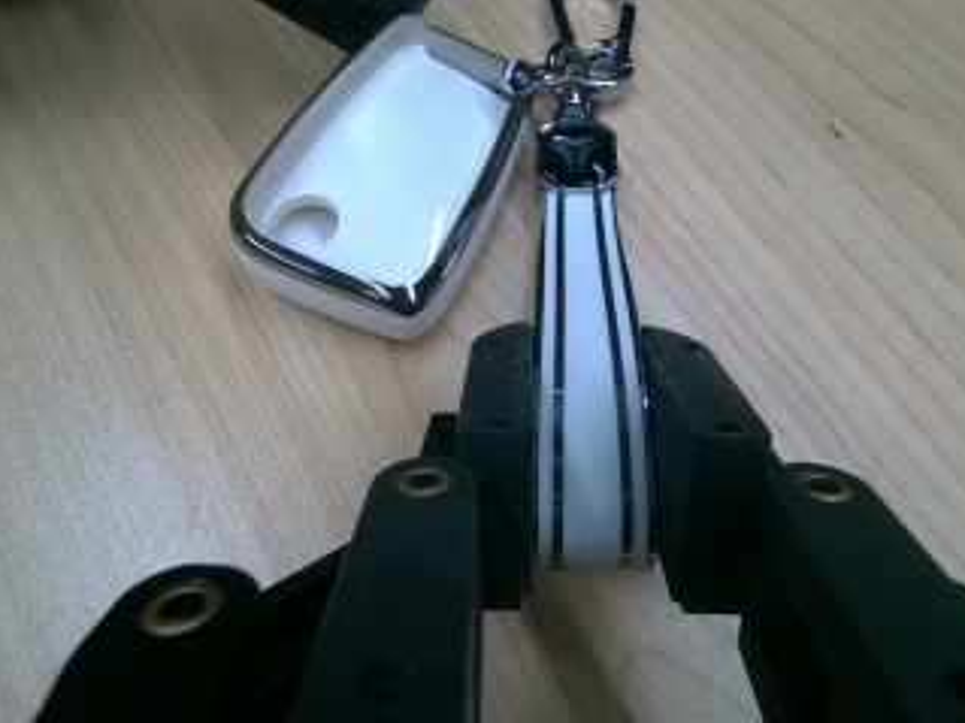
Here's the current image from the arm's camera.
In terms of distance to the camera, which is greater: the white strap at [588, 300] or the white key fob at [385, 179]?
The white key fob.
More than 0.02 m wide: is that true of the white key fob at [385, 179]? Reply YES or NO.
YES.
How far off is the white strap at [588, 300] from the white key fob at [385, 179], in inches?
Approximately 1.9 in.
